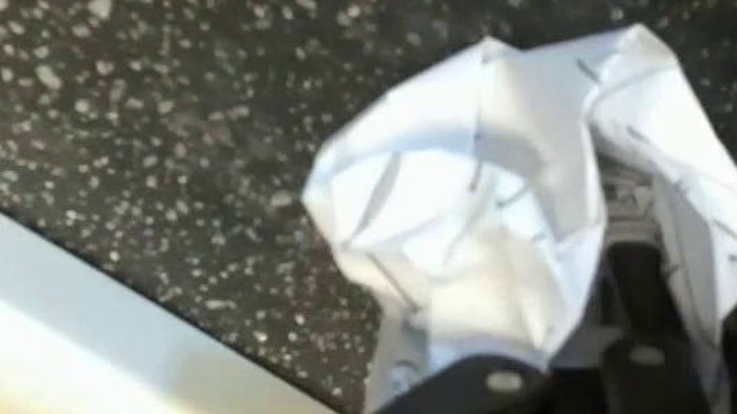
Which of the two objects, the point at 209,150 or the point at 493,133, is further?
the point at 209,150

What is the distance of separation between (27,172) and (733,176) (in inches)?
5.01

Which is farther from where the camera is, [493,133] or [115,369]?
[115,369]

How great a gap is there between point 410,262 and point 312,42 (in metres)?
0.044

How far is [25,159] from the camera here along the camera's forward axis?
0.194 metres

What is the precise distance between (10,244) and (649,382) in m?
0.132

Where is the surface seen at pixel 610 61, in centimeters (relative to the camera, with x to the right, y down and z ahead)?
(3.4, -2.0, 13.9)

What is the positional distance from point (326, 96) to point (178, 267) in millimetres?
55

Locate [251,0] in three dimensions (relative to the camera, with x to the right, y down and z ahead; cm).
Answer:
(-1.8, -3.2, 16.1)

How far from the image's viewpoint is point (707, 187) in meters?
0.137

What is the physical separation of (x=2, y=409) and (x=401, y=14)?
117mm

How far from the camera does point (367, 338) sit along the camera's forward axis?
0.672 feet

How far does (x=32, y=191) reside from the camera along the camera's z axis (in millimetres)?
199

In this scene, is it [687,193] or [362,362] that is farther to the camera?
[362,362]

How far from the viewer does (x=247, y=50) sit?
0.167 metres

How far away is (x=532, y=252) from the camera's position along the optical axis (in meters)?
0.134

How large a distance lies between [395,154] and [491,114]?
15 mm

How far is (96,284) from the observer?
20.7cm

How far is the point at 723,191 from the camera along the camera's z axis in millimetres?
137

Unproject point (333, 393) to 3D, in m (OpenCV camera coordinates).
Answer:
(-0.007, 0.039, 0.218)

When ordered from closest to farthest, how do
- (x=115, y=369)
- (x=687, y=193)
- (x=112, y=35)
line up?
1. (x=687, y=193)
2. (x=112, y=35)
3. (x=115, y=369)

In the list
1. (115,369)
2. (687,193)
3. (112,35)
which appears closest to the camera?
(687,193)

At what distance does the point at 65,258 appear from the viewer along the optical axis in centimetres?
20.6
